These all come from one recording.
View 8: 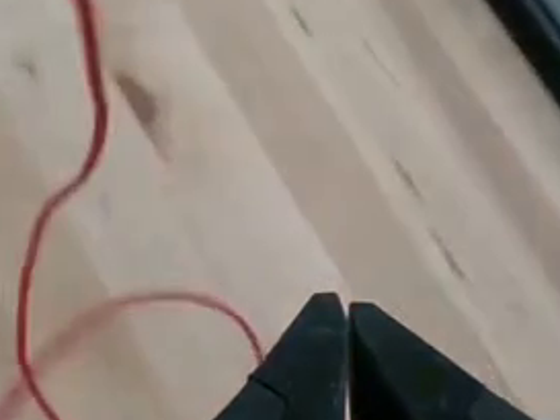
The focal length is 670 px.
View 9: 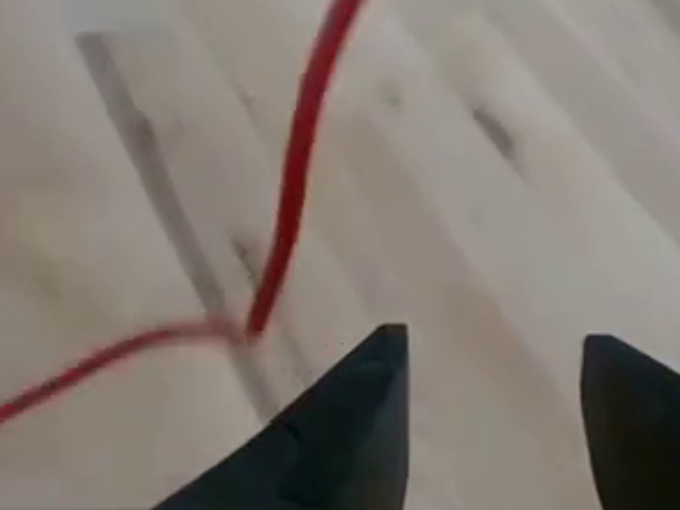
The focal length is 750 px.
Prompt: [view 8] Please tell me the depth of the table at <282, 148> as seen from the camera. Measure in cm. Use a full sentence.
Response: The estimated depth of the table at <282, 148> from the camera is 28.8cm.

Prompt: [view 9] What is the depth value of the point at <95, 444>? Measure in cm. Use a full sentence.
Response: Relative to the camera, the point at <95, 444> sits at a depth of 19.5cm.

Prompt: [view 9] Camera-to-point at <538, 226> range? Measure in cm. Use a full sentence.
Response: The point at <538, 226> has a depth from the camera of 27.0cm.

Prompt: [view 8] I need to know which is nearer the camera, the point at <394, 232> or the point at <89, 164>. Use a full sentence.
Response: Between the point at <394, 232> and the point at <89, 164>, the one that comes first in depth is the point at <89, 164>.

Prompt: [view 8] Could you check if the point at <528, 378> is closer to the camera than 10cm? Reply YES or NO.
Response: NO

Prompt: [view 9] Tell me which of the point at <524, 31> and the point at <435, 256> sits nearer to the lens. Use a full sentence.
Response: Comparing how far the point at <524, 31> and the point at <435, 256> are from the camera, the nearer is the point at <435, 256>.

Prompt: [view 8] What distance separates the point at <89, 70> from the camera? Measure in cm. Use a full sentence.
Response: Seen from the camera, the point at <89, 70> lies at a depth of 26.8cm.

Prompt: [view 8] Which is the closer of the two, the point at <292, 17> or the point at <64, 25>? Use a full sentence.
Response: Of the two, the point at <292, 17> and the point at <64, 25>, the one nearest the camera is the point at <64, 25>.

